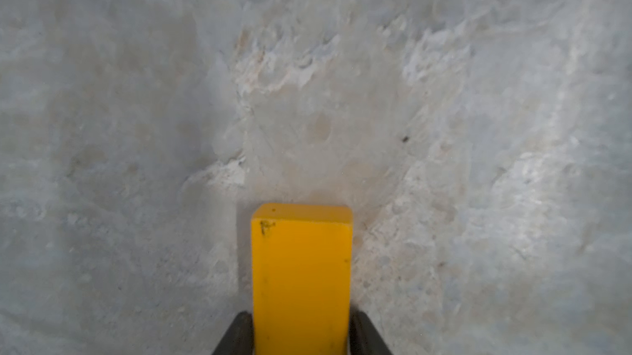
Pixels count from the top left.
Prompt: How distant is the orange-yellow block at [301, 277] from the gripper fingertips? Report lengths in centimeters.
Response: Roughly 2.6 centimeters.

